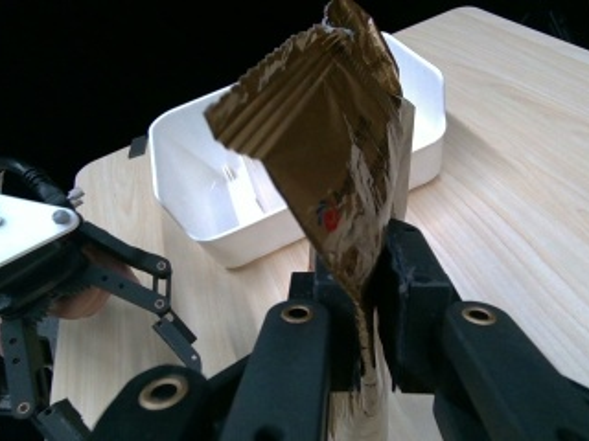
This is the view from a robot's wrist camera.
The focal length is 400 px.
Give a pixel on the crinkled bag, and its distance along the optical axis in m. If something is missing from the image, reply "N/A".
(332, 166), 0.068 meters
